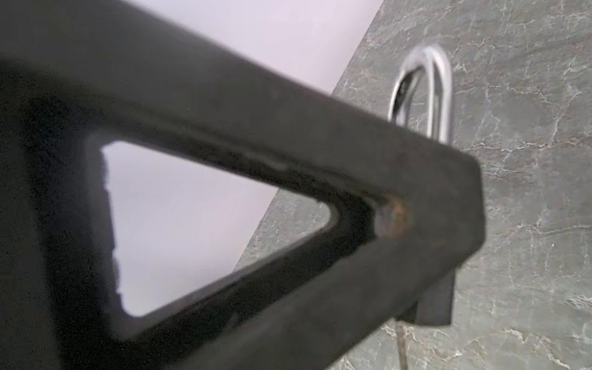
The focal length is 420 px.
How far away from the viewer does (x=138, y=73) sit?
0.162 ft

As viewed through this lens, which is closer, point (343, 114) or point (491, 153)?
point (343, 114)

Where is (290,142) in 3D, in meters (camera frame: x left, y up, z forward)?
(0.000, 0.005, 0.056)

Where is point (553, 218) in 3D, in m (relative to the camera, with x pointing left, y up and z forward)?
(-0.164, -0.019, 0.237)

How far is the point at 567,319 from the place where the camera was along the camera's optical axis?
0.662 ft

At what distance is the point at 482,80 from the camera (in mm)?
352

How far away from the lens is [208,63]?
53 mm

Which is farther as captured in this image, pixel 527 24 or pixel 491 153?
pixel 527 24

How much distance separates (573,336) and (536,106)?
0.168 m

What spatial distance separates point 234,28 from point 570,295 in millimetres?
503

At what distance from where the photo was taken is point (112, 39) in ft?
0.160

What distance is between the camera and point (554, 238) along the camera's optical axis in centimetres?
23.1

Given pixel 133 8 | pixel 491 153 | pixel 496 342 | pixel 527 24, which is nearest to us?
pixel 133 8

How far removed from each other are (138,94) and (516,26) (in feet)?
1.267

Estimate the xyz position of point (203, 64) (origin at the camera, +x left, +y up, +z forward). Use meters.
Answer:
(0.009, 0.012, 0.053)

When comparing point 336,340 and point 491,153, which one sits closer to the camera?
point 336,340

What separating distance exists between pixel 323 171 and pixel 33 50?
1.18 inches

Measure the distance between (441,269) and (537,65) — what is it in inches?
12.47

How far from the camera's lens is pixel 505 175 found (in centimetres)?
28.4

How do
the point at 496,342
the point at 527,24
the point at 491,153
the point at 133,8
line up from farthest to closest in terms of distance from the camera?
the point at 527,24, the point at 491,153, the point at 496,342, the point at 133,8

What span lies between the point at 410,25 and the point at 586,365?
16.30 inches

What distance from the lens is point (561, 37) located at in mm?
300

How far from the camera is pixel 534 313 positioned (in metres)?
0.220
